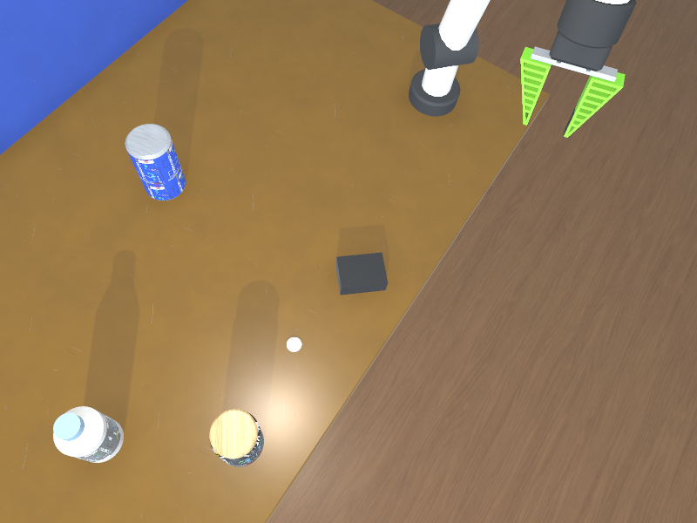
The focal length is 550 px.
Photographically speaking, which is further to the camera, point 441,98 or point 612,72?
point 441,98

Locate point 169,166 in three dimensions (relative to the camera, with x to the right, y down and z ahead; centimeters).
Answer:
(-27.4, -14.6, 84.4)

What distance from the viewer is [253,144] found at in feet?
3.201

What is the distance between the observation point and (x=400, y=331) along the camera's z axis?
150.0cm

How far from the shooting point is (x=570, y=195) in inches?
68.29

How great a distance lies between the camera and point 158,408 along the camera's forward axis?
77.3 cm

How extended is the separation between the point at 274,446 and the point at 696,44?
2.200m

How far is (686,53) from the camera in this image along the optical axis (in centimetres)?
204.7

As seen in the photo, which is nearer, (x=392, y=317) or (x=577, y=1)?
(x=577, y=1)

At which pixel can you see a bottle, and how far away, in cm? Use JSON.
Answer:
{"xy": [87, 435], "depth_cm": 65.8}

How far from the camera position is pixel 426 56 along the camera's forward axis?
0.938 metres

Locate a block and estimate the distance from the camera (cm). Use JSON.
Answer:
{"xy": [361, 273], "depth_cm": 85.3}

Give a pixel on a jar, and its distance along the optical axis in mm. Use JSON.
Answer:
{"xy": [236, 438], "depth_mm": 670}

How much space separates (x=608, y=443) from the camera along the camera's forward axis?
1415 millimetres

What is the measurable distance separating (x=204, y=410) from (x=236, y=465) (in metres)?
0.099

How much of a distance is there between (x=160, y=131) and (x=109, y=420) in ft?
1.367

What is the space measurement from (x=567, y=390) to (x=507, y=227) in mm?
500

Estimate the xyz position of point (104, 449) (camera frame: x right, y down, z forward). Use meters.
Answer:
(-0.309, 0.237, 0.697)

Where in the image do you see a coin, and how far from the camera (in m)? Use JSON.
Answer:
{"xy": [294, 344], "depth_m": 0.824}

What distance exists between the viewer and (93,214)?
0.893m

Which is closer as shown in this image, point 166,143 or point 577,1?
point 577,1
